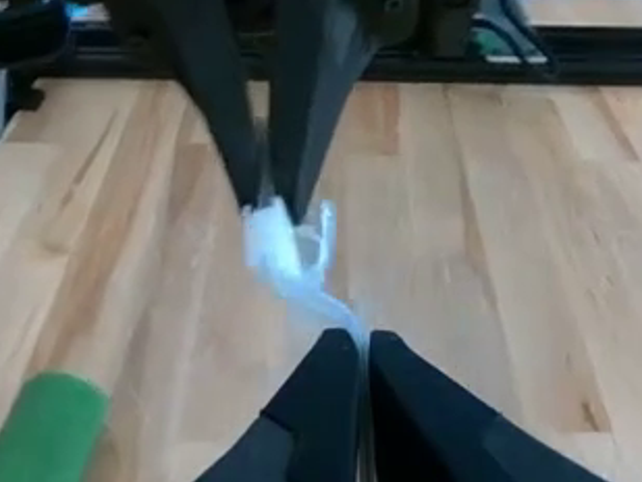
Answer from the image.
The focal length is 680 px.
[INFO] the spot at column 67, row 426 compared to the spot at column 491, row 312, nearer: the spot at column 67, row 426
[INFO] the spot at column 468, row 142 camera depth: 0.519 meters
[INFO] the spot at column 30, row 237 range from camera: 0.434 meters
